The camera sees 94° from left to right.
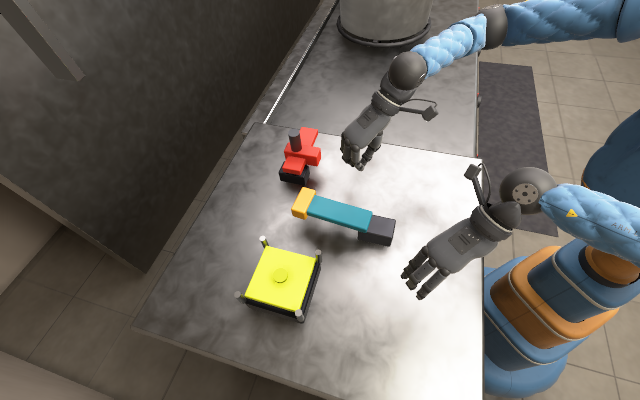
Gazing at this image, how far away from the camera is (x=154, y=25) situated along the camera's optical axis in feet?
4.812

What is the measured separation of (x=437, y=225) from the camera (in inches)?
34.88

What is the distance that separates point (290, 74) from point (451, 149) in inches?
31.13

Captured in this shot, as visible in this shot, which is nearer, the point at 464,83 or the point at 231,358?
the point at 231,358

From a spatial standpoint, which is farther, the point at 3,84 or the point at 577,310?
the point at 3,84

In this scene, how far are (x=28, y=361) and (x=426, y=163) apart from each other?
2.186m

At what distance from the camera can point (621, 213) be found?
1.243 ft

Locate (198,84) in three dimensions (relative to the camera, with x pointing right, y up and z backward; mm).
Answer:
(-748, 711, -1857)

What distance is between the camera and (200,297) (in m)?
0.805

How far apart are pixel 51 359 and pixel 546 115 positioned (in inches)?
142.25

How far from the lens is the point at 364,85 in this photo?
4.548 feet

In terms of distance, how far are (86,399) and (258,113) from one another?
1394 millimetres

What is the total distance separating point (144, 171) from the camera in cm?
159.1

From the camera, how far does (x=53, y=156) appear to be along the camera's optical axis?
3.782 feet

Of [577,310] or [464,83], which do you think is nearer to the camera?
[577,310]

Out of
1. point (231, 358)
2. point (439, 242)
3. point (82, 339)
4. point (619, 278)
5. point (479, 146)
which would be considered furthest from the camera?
point (479, 146)

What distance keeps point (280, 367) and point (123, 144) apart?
4.252 feet

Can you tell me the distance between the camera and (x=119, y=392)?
1.469m

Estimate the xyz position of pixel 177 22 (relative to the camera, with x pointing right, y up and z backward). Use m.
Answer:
(-0.756, 0.941, -1.600)

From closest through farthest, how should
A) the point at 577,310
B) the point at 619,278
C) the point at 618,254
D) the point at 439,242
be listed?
1. the point at 618,254
2. the point at 439,242
3. the point at 619,278
4. the point at 577,310

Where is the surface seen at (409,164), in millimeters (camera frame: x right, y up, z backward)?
(304, 121, -1024)

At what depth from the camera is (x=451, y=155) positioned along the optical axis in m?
1.036

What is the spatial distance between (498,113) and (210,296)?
2.541 meters
